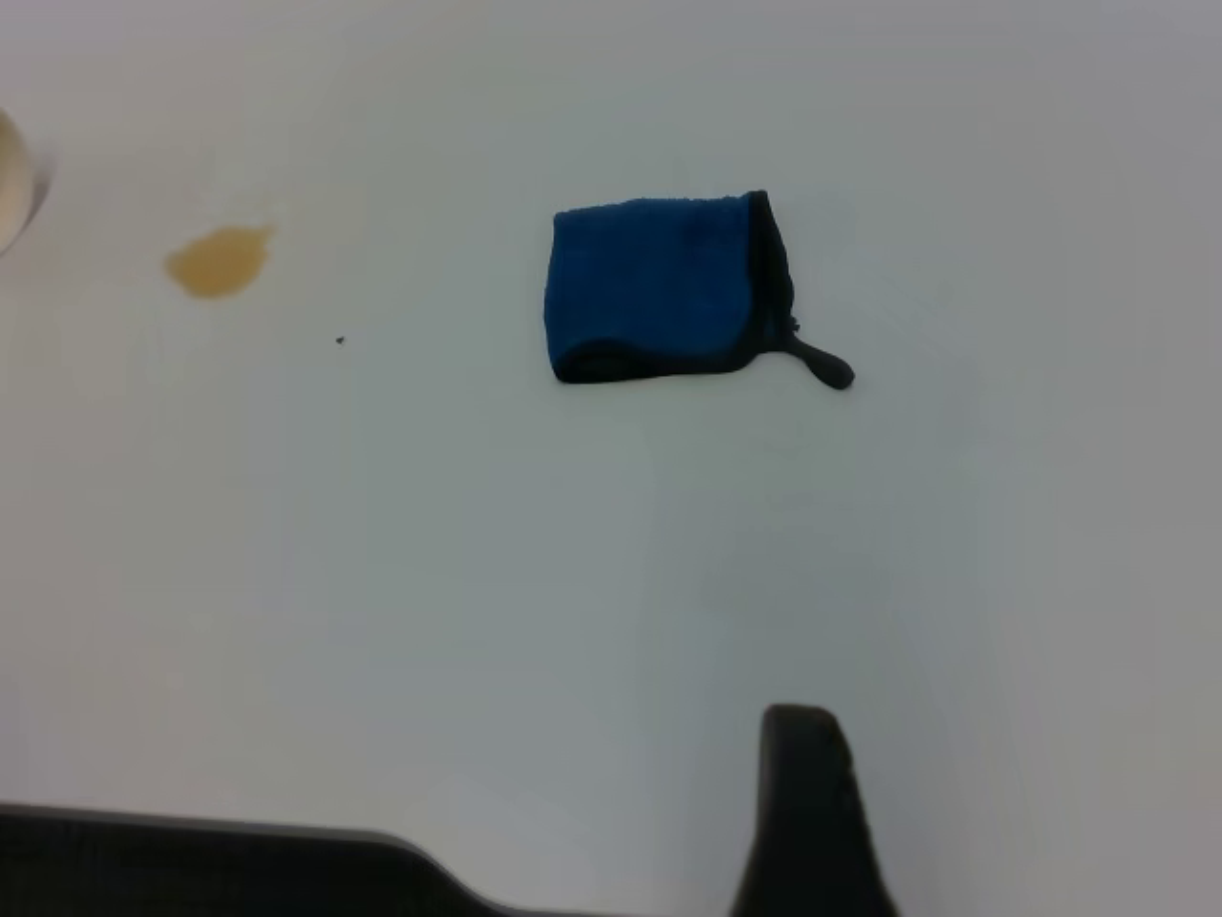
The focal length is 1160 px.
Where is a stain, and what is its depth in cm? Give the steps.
Pixel: (218, 262)
Edge pixels: (179, 282), (266, 243)
Span in pixels = √((266 − 179)² + (282 − 243)²) = 95 px
Real span ≈ 5.0 cm
Distance = focal length × real span / span in pixels = 1160 × 5.0 / 95 = 61.1 cm
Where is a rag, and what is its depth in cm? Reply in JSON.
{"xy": [659, 291], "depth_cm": 59.1}
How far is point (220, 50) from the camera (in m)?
0.723
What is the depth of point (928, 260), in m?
0.611
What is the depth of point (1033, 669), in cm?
49.3
